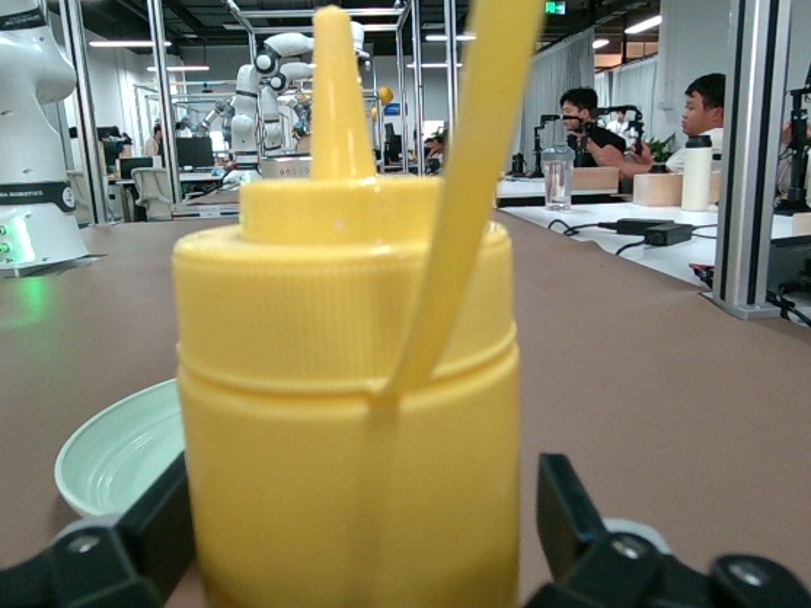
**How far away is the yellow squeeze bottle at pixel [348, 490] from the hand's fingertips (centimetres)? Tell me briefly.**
The yellow squeeze bottle is 7.2 centimetres away.

